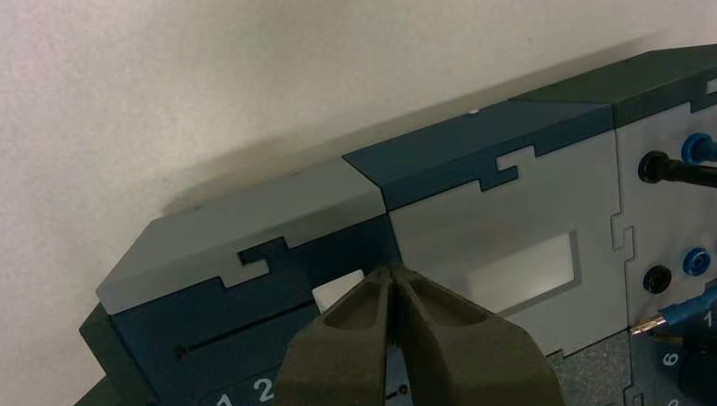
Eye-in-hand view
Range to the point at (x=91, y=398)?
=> Around 15.5cm
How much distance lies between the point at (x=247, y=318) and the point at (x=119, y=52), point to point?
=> Around 13.9cm
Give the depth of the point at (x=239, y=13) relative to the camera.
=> Around 19.5cm
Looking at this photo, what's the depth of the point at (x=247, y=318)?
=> Around 14.2cm
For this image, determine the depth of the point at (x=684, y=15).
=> Around 25.1cm
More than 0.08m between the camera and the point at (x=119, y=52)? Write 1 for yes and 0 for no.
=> 1
